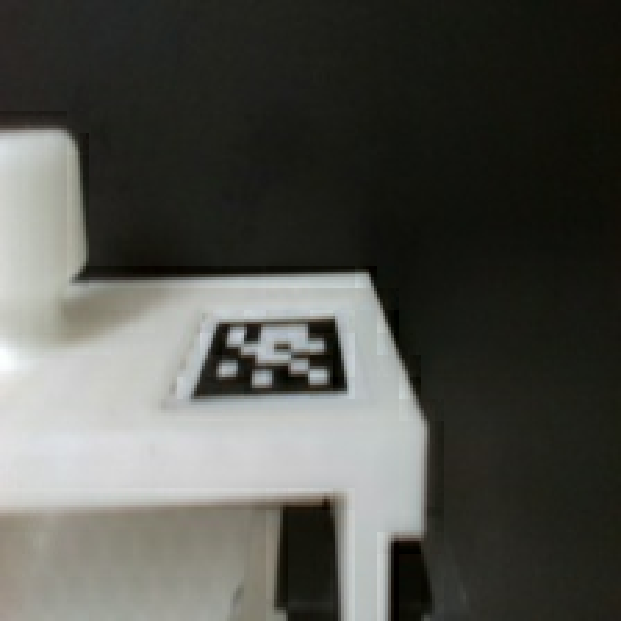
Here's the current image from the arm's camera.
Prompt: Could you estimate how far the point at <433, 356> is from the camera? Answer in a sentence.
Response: Relative to the camera, the point at <433, 356> sits at a depth of 10.7 cm.

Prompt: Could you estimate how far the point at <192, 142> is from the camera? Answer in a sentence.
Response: Relative to the camera, the point at <192, 142> sits at a depth of 9.8 cm.

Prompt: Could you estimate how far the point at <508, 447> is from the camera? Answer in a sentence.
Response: Relative to the camera, the point at <508, 447> sits at a depth of 11.1 cm.

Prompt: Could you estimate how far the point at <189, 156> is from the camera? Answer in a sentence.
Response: Relative to the camera, the point at <189, 156> sits at a depth of 9.9 cm.

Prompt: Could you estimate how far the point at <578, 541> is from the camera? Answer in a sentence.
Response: Relative to the camera, the point at <578, 541> sits at a depth of 11.6 cm.

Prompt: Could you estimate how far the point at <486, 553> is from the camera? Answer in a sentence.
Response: Relative to the camera, the point at <486, 553> sits at a depth of 11.6 cm.

